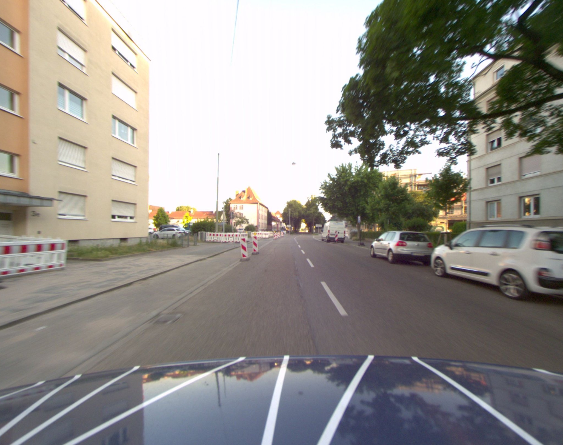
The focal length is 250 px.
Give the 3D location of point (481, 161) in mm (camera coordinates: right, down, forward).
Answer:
(18452, -5614, 22722)

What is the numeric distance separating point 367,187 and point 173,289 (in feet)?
98.1

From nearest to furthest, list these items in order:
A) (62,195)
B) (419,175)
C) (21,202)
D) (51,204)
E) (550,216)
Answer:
(21,202) → (51,204) → (62,195) → (550,216) → (419,175)

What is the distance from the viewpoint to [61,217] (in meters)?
13.6

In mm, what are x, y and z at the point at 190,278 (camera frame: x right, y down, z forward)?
(-3177, 1998, 8818)

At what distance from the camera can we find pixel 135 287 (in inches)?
290

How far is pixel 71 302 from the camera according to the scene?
225 inches

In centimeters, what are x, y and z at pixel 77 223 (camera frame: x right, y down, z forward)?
(-1115, 8, 1396)

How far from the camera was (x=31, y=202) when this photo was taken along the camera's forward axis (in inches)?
420

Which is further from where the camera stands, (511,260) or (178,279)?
(178,279)

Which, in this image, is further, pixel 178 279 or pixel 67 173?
pixel 67 173

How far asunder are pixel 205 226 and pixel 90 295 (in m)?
25.4

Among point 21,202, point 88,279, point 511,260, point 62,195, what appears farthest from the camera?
point 62,195

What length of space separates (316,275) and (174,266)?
629cm

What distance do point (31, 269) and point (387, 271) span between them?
1361 centimetres

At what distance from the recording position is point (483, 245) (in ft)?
20.4

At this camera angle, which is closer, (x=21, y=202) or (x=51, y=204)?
(x=21, y=202)

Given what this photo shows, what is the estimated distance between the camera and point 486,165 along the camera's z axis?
72.5 feet

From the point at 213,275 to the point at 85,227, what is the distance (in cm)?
1007

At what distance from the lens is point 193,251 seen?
707 inches

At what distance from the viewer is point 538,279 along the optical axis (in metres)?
4.81

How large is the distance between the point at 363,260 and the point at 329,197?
2120cm

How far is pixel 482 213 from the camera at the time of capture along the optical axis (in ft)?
73.8
